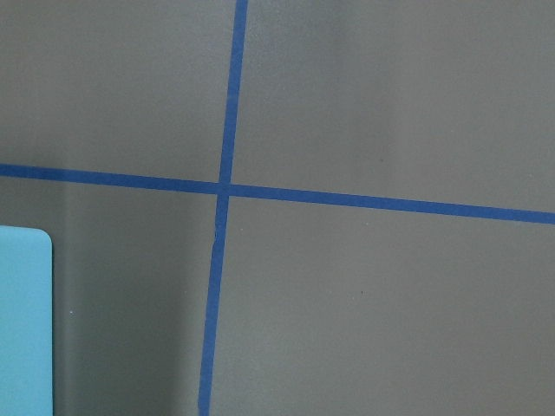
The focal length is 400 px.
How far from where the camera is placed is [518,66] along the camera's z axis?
1.203 ft

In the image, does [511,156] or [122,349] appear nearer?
[122,349]

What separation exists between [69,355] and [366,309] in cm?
25.3

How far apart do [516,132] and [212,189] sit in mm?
280

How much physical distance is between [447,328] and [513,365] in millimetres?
72

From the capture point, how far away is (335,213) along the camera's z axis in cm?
35.1

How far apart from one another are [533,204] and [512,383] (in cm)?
16.3

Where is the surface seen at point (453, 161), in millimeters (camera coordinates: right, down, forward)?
(158, -40, 360)

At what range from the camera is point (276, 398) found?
343 mm

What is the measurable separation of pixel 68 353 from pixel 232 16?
31.6cm

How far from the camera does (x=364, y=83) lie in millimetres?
355

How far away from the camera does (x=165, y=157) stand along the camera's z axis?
1.115 feet

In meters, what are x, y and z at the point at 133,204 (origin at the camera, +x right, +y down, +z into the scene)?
(-0.122, -0.001, 0.337)

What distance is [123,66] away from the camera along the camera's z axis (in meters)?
0.339

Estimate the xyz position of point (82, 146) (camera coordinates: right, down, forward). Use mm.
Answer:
(-163, -51, 335)

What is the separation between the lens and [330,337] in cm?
34.8

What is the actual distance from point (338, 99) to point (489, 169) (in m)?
0.152

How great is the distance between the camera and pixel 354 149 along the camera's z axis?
0.353 meters

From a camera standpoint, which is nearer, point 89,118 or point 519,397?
point 89,118

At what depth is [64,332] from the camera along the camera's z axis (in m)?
0.330
